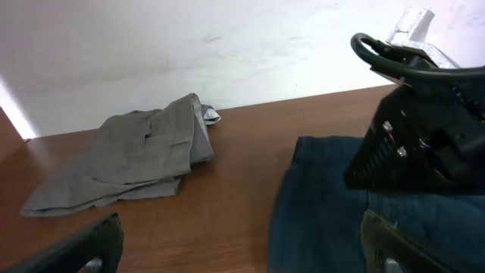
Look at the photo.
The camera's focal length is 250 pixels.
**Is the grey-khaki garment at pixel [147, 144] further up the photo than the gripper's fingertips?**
yes

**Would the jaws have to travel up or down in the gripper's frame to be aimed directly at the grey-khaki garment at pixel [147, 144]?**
down

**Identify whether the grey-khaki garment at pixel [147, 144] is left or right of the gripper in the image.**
left

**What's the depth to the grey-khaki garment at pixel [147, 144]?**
44.0cm

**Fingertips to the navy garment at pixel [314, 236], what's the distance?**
20.4cm

